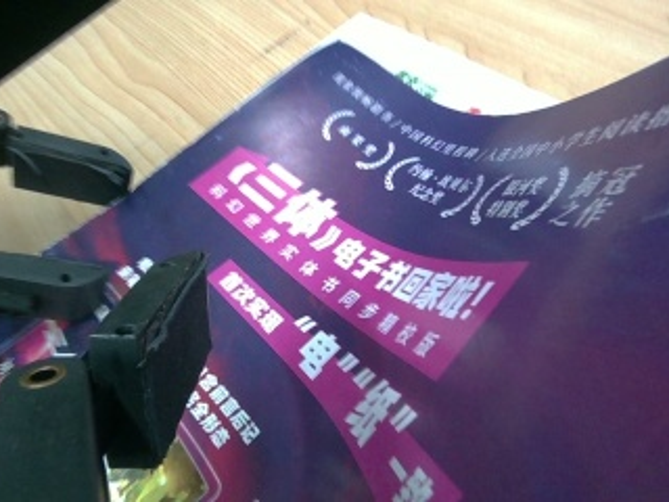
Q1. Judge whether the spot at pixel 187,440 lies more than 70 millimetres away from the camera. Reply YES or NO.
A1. YES

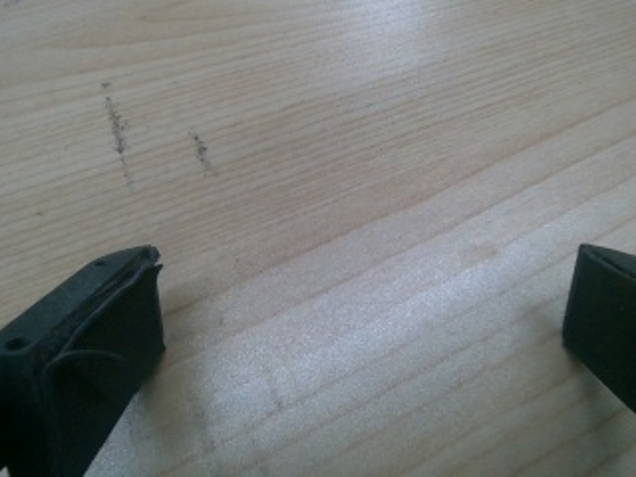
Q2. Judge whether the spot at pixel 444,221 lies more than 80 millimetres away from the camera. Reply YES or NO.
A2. YES

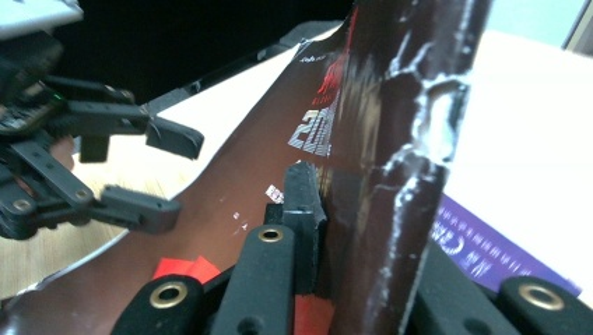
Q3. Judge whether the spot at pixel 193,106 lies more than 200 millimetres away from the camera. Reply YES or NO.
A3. YES

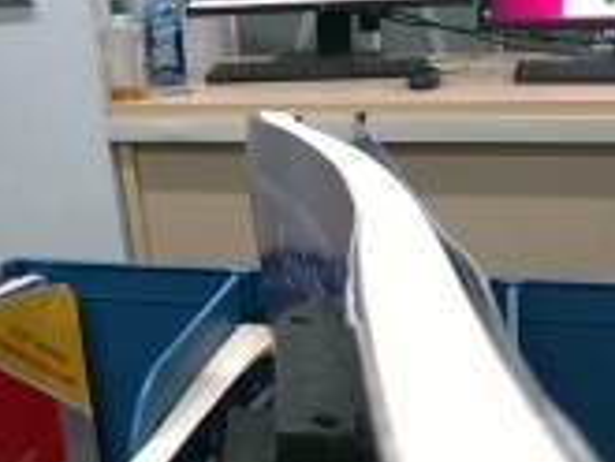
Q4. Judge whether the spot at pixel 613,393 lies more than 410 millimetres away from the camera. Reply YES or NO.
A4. NO

